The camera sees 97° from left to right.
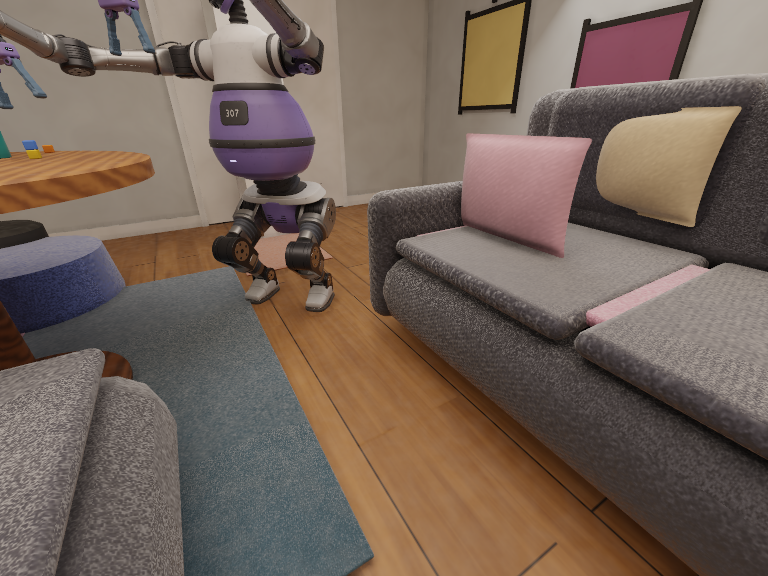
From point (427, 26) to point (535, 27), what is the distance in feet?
4.341

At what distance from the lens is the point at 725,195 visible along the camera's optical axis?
3.189ft

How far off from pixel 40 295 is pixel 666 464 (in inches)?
86.44

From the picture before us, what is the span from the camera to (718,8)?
1679 mm

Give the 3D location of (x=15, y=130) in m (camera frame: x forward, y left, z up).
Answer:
(2.255, 2.437, 1.042)

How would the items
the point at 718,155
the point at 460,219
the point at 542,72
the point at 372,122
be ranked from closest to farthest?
the point at 718,155
the point at 460,219
the point at 542,72
the point at 372,122

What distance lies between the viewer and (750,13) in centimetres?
159.6

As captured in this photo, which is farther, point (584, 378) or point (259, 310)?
point (259, 310)

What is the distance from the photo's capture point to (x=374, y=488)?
85.8cm

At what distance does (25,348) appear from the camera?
1028mm

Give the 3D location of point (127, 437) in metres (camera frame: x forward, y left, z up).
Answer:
(0.656, 0.493, -0.288)

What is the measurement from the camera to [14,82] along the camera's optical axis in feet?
7.138

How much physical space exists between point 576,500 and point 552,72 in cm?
271.8

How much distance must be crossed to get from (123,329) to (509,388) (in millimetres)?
1602

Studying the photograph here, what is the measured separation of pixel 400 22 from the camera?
3229 millimetres

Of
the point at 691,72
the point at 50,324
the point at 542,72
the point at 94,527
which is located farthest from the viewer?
the point at 542,72

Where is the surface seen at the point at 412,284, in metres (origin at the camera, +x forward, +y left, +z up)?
(1.161, -0.097, 0.012)

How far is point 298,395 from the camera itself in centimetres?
115.1

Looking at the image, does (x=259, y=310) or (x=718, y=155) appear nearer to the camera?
(x=718, y=155)

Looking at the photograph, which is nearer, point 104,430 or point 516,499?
point 104,430

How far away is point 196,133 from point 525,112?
2.611m

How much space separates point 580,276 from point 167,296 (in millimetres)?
1871

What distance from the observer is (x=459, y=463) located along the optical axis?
917mm
